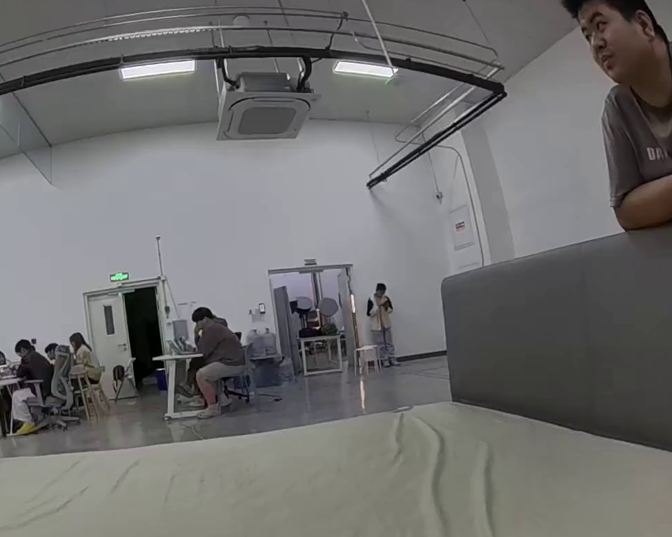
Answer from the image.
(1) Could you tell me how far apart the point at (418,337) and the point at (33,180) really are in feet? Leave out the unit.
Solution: 27.8
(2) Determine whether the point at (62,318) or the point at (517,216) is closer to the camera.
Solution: point at (62,318)
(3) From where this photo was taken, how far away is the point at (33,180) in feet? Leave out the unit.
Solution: 20.0
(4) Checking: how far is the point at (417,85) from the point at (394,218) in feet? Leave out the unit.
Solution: 9.3
